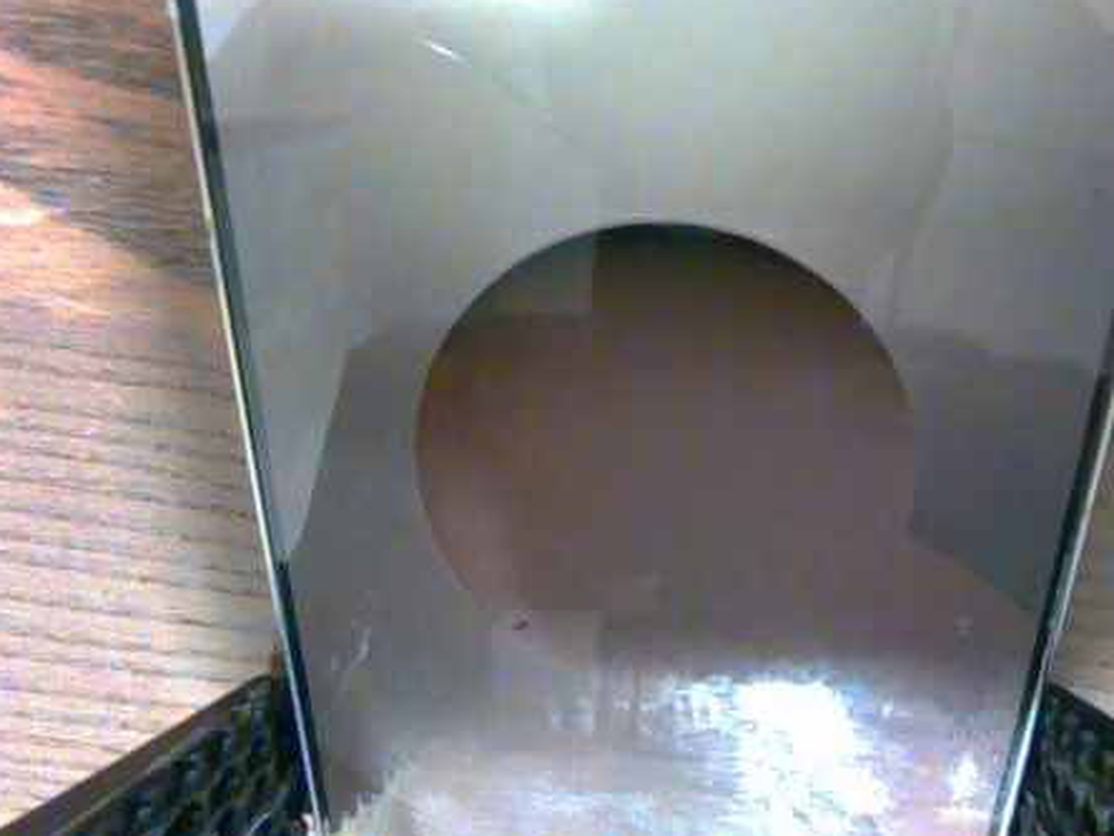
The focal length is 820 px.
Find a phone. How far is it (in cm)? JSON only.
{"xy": [686, 252], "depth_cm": 6.6}
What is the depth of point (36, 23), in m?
0.069
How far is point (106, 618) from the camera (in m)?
0.092
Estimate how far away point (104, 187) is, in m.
0.074
